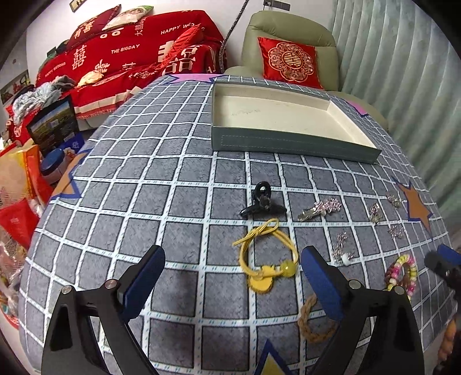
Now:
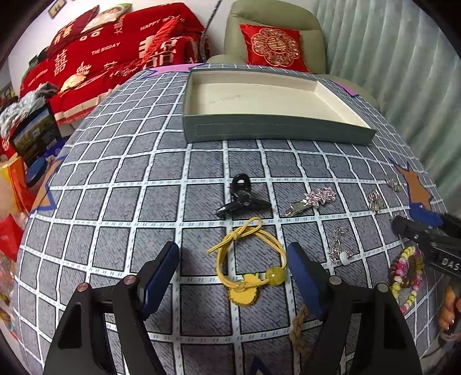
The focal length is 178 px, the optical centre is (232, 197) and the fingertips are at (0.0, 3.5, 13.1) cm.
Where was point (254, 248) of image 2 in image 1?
[270, 245]
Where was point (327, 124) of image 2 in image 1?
[336, 143]
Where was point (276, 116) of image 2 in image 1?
[292, 133]
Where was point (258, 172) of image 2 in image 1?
[275, 182]
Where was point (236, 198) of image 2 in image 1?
[258, 202]
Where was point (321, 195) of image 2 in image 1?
[328, 205]
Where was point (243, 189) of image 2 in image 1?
[264, 194]
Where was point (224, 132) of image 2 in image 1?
[247, 144]
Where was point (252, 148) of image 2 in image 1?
[271, 160]
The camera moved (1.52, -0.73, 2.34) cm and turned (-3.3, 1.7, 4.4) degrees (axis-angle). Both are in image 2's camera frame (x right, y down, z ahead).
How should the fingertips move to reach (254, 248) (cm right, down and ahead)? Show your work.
Same point in image 1: (270, 245)
Lens distortion: small
With the camera's turn undone = (270, 245) rotated by (3.3, -1.7, -4.4) degrees = (267, 231)
Disparity in y = 231 - 248 = -17 px
Pixels from centre = 231 - 197 = 34 px
Depth = (focal length * move down - pixels from centre * move ahead) / disparity = (178 * (-0.73) - 34 * 2.34) / (-17) = (-129.94 - 79.56) / (-17) = -209.5 / (-17) = 12.3 cm
Right of the camera ~ 1.6 cm
Down from the camera ~ 3.7 cm
From the fingertips = (right, down, depth) - fingertips = (1.6, 3.7, 12.3) - (0.0, 3.5, 13.1) = (1.6, 0.2, -0.8) cm
Would closing now pinch that exact spot? yes
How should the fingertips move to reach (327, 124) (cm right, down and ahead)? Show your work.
Same point in image 1: (336, 143)
Lens distortion: too large to triangulate
Depth by eye ~ 18.7 cm
Right of the camera ~ 11.9 cm
Down from the camera ~ -9.2 cm
From the fingertips = (right, down, depth) - fingertips = (11.9, -9.2, 18.7) - (0.0, 3.5, 13.1) = (11.9, -12.7, 5.6) cm
Would closing now pinch that exact spot? no
